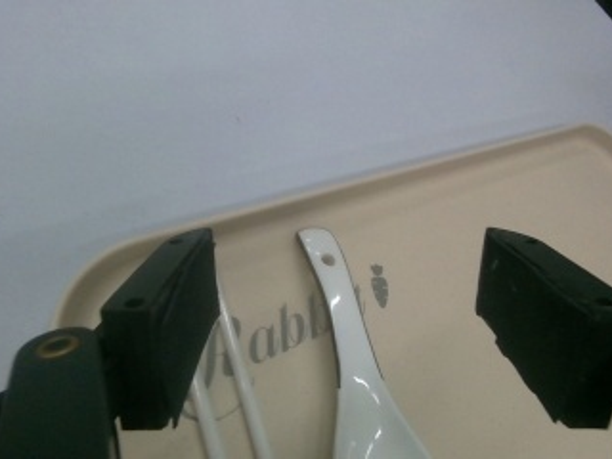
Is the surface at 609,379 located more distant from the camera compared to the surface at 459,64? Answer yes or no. no
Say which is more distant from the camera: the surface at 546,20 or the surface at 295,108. surface at 546,20
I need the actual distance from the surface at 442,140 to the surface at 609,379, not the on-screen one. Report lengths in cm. 20.6
